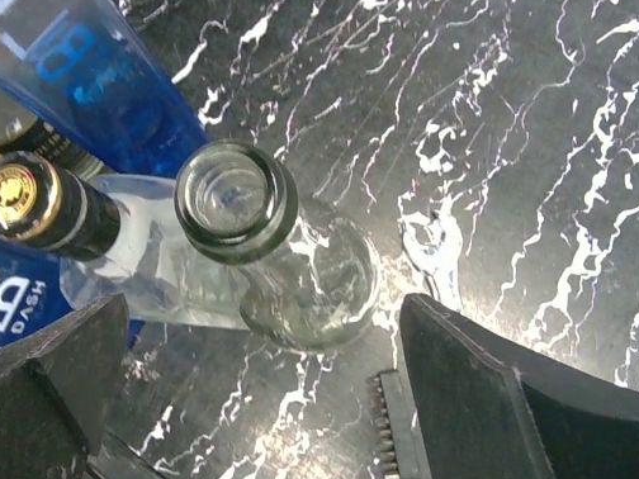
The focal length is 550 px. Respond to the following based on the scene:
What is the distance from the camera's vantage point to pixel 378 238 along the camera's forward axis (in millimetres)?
433

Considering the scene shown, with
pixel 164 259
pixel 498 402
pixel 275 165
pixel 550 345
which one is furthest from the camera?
pixel 550 345

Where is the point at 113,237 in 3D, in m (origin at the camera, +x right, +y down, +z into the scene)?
(-0.080, -0.001, 0.207)

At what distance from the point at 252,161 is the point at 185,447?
1.117 ft

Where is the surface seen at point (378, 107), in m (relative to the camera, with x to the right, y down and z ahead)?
(0.047, -0.108, 0.454)

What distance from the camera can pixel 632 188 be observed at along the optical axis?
0.42m

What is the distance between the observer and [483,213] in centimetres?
43.0

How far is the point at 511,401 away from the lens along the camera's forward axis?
0.09m

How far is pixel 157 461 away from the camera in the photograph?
414 millimetres

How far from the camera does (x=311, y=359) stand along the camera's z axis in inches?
16.49

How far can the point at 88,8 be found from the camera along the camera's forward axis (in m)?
0.21

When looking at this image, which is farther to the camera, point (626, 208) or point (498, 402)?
point (626, 208)

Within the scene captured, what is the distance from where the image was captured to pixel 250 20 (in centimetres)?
48.0

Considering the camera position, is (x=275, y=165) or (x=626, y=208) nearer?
(x=275, y=165)

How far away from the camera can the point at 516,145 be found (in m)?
0.44

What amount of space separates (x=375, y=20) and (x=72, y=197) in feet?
1.19

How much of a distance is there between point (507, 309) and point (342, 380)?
0.13 meters

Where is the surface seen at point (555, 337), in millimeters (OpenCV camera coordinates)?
(167, 70, 408)

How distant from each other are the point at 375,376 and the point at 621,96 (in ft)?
0.93

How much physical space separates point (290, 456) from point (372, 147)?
24.6 cm

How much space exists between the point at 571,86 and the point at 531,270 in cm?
14.9

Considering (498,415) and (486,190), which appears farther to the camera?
(486,190)

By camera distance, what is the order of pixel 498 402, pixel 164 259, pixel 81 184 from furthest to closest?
pixel 164 259, pixel 81 184, pixel 498 402
